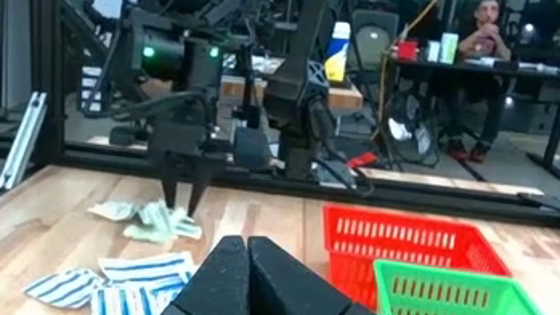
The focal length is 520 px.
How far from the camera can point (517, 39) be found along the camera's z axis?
409.9cm

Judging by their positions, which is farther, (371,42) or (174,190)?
(371,42)

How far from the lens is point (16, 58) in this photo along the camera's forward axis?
3.394 m

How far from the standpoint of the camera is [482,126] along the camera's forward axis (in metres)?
3.871

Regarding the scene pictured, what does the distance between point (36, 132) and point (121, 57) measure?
0.779ft

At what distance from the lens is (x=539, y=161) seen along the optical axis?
402.3 cm

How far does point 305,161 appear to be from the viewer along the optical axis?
739 mm

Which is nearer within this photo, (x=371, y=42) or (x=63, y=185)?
(x=63, y=185)

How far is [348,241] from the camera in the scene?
55.3cm

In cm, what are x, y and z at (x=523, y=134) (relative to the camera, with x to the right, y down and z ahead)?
(176.9, -16.7, 412.2)

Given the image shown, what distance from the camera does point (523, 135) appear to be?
4165 mm

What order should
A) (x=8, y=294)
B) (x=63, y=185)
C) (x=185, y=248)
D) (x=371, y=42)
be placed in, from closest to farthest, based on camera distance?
(x=8, y=294), (x=185, y=248), (x=63, y=185), (x=371, y=42)

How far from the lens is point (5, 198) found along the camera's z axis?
59.7cm

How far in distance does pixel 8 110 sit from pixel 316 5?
3374 millimetres

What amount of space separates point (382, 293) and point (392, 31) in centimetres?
337.0

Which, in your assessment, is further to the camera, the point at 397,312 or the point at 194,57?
the point at 194,57

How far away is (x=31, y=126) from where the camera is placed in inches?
26.74

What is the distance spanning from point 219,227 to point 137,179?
7.42 inches

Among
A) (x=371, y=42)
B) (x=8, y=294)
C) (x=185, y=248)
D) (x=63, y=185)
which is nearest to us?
(x=8, y=294)

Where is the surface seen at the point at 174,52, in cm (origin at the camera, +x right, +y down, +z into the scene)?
(-11.3, -11.2, 55.1)

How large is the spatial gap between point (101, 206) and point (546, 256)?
1.719 feet

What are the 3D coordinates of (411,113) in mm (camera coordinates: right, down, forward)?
(869, -295, 3695)

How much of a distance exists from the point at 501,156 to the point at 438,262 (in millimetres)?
3860
